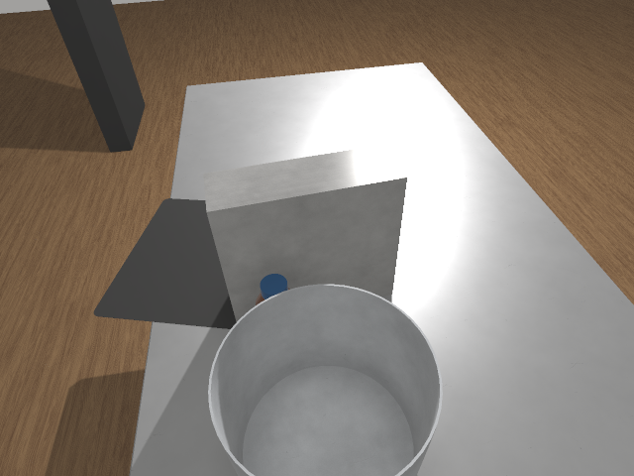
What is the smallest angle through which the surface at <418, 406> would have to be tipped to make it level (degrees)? 88
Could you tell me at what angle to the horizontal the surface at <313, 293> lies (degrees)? 90
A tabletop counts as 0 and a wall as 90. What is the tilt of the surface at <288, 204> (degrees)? 90
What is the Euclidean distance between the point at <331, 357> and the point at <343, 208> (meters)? 0.173
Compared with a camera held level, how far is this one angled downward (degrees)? 43
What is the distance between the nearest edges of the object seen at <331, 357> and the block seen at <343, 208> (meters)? 0.075
